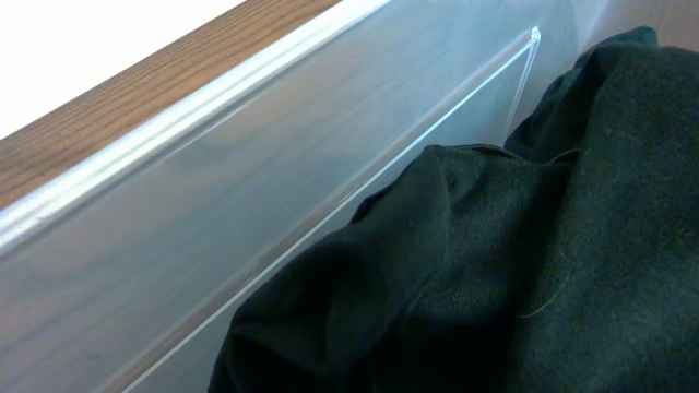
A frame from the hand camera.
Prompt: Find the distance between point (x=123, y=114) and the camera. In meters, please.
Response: 0.234 m or so.

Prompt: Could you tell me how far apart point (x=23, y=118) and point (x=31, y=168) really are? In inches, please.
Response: The distance is about 1.6 in.

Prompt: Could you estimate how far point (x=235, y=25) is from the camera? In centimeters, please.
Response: About 27.4 cm from the camera.

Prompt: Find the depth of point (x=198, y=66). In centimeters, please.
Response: I'd estimate 25.3 cm.

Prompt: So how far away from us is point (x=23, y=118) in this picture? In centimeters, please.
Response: About 23.0 cm from the camera.

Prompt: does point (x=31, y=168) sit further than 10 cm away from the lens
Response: Yep.

